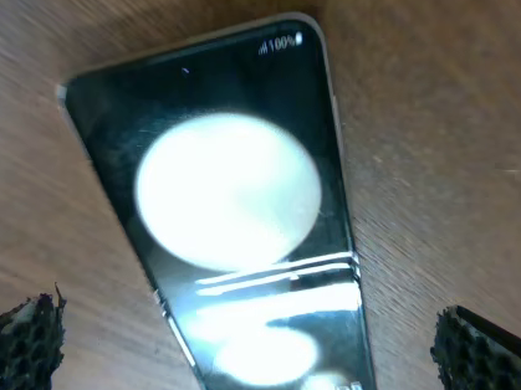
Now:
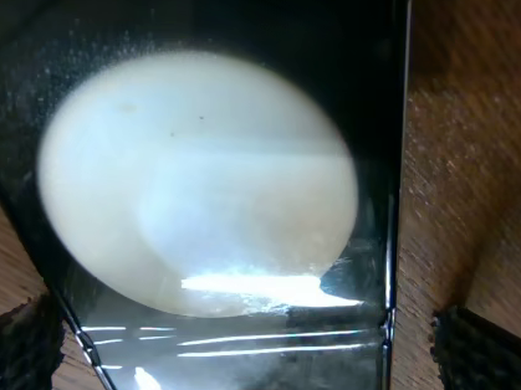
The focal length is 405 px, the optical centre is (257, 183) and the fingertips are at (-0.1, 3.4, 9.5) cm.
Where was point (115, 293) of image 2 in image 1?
[178, 260]
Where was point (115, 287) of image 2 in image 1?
[178, 254]
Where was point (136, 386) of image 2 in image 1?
[195, 331]
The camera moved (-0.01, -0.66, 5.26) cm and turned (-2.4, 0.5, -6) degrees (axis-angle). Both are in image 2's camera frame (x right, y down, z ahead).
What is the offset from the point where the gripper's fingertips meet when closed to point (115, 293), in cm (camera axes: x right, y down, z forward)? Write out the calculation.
Same point in image 1: (178, 260)
Lens distortion: small
Without the rotation = (178, 260) rotated by (2.4, -0.5, 6) degrees = (168, 234)
Parallax in y = 234 - 293 = -59 px
Pixels from centre = 234 - 183 = 51 px
Depth = (focal length * move down - pixels from centre * move ahead) / parallax = (405 * (-0.66) - 51 * 5.26) / (-59) = (-267.3 - 268.26) / (-59) = -535.56 / (-59) = 9.1 cm
Right of the camera = (x - centre x) * depth / focal length = (115 - 257) * 9.1 / 405 = -3.2 cm
Down from the camera = (y - centre y) * depth / focal length = (293 - 183) * 9.1 / 405 = 2.5 cm
Offset = (right, down, depth) - fingertips = (-3.2, 2.5, 9.1) - (-0.1, 3.4, 9.5) = (-3.1, -0.9, -0.4) cm
Would the fingertips close on that exact spot? maybe
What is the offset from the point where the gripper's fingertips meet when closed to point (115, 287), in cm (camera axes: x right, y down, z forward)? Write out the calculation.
Same point in image 1: (178, 254)
Lens distortion: small
Without the rotation = (178, 254) rotated by (2.4, -0.5, 6) degrees = (169, 228)
Parallax in y = 228 - 287 = -59 px
Pixels from centre = 228 - 183 = 45 px
Depth = (focal length * move down - pixels from centre * move ahead) / parallax = (405 * (-0.66) - 45 * 5.26) / (-59) = (-267.3 - 236.7) / (-59) = -504 / (-59) = 8.5 cm
Right of the camera = (x - centre x) * depth / focal length = (115 - 257) * 8.5 / 405 = -3.0 cm
Down from the camera = (y - centre y) * depth / focal length = (287 - 183) * 8.5 / 405 = 2.2 cm
Offset = (right, down, depth) - fingertips = (-3.0, 2.2, 8.5) - (-0.1, 3.4, 9.5) = (-2.9, -1.2, -1.0) cm
Would the fingertips close on that exact spot? maybe
